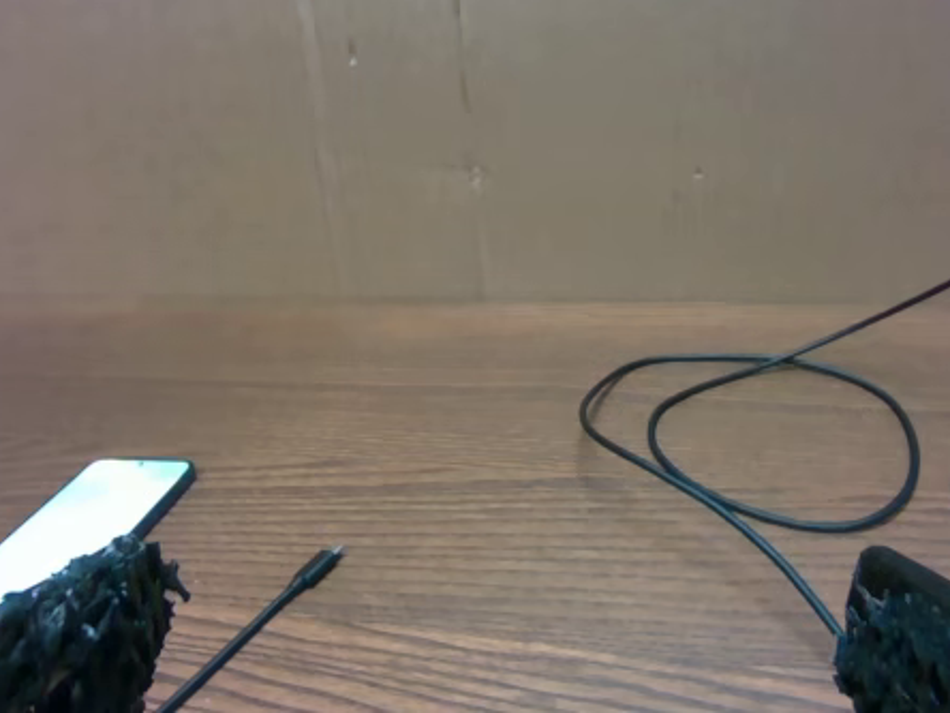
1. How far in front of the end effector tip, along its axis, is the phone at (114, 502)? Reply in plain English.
In the gripper's forward direction, the gap from the tips to the phone at (114, 502) measures 0.254 m.
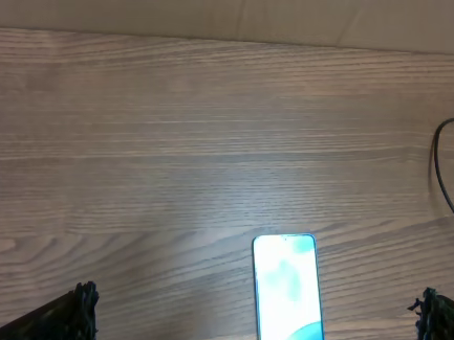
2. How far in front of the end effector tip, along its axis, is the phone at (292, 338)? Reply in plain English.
In the gripper's forward direction, the gap from the tips to the phone at (292, 338) measures 0.196 m.
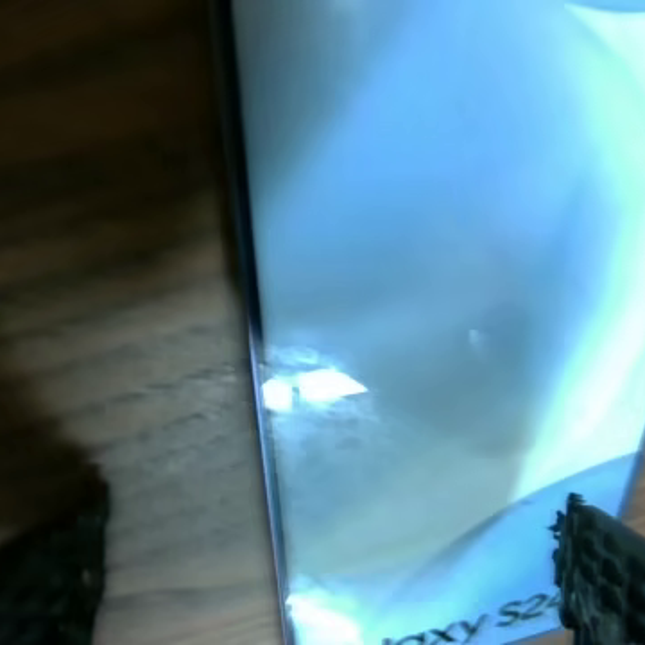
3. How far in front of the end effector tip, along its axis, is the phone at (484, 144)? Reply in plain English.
In the gripper's forward direction, the gap from the tips to the phone at (484, 144) measures 0.010 m.
